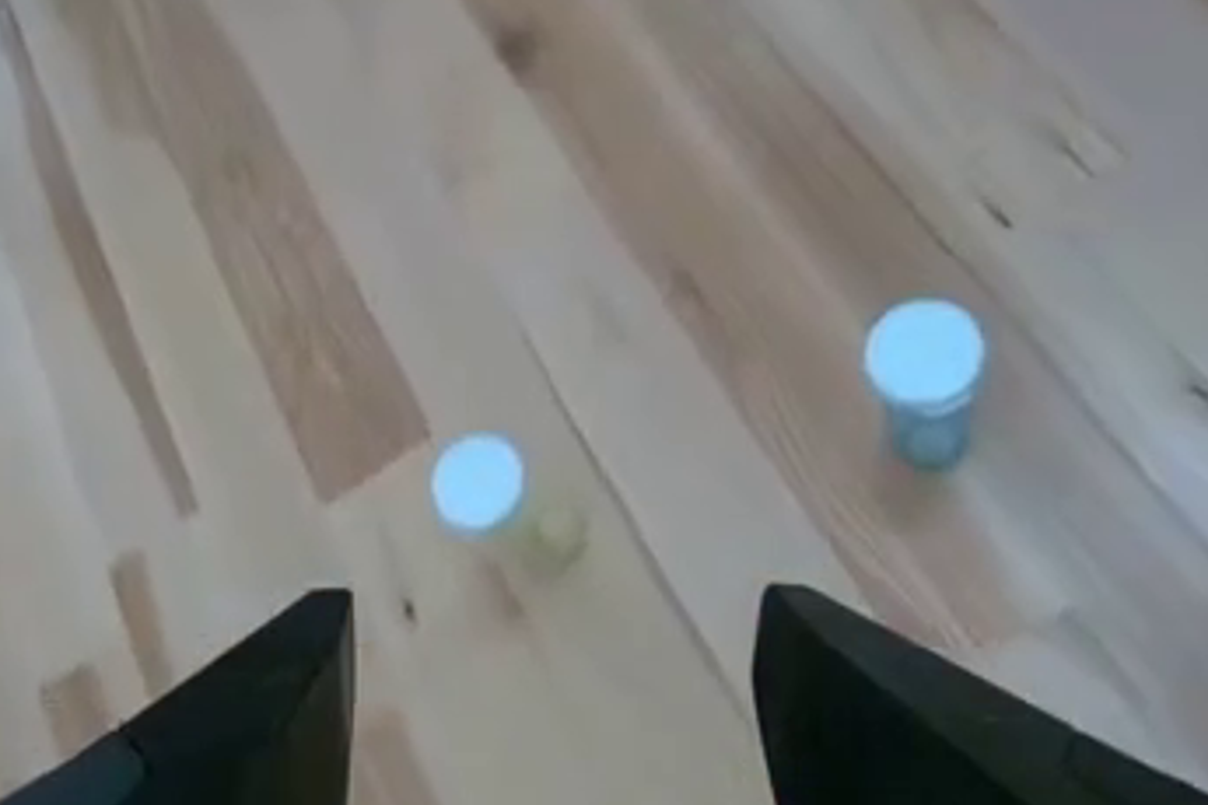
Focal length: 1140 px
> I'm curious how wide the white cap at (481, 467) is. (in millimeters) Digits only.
25
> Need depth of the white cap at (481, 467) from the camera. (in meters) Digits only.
0.308
